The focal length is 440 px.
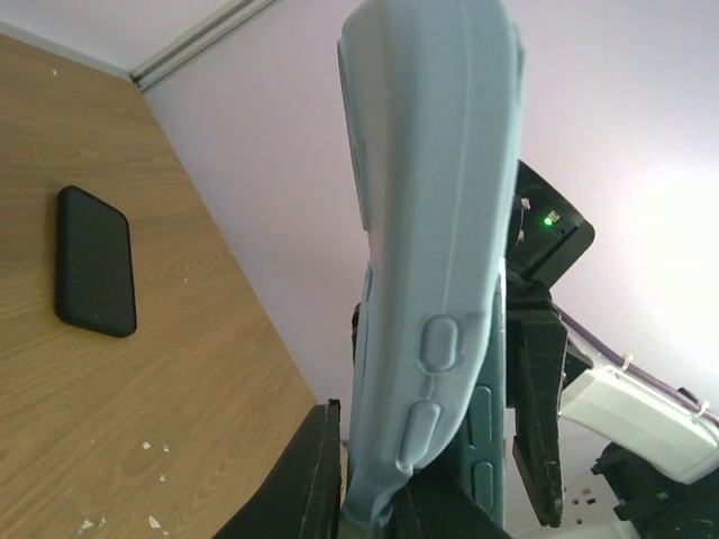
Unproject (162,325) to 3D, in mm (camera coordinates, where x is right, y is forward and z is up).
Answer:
(-210, 472, -55)

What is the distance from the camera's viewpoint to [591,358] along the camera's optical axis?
0.340 metres

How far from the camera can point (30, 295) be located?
346mm

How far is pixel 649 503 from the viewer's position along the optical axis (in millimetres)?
400

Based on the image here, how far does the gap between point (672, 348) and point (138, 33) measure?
3.047ft

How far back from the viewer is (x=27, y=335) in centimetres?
32.8

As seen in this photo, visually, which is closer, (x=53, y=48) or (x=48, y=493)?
(x=48, y=493)

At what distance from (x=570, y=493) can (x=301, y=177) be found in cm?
56.7

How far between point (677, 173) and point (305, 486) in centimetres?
76.0

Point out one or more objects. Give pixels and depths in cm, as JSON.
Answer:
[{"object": "dark teal phone", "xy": [483, 416], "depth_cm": 7.1}]

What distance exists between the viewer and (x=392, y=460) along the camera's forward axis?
0.196 ft

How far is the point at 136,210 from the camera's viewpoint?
52.6 cm

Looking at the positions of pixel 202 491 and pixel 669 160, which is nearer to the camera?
pixel 202 491

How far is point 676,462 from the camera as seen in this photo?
370mm

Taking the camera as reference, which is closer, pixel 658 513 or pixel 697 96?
pixel 658 513

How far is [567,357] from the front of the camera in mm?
311

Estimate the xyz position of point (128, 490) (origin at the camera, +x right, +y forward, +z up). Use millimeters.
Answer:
(-181, 345, -171)

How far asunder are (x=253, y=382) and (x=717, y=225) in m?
0.701
